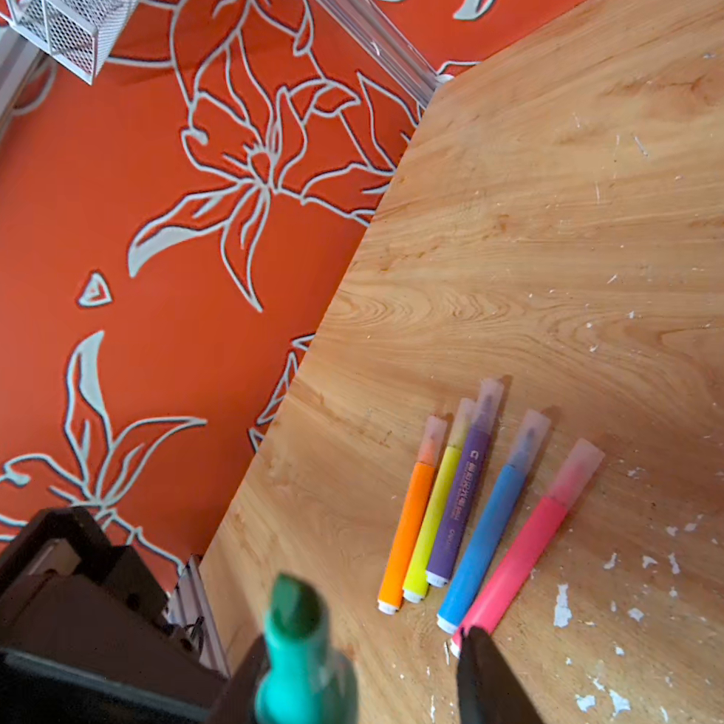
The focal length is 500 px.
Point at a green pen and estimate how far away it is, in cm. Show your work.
Location: (306, 697)
Edge pixels: (255, 707), (357, 697)
Size in pixels = √((357 − 255)² + (707 − 697)²) = 102 px
True size ≈ 1.4 cm
Distance = focal length × true size ÷ size in pixels = 500 × 1.4 ÷ 102 = 6.9 cm
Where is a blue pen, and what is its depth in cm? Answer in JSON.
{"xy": [533, 432], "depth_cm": 30.5}
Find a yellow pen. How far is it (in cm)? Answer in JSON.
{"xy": [414, 586], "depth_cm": 32.3}
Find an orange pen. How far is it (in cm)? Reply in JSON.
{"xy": [419, 487], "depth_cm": 36.0}
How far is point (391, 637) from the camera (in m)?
0.336
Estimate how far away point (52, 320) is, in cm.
58.2
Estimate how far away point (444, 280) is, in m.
0.477
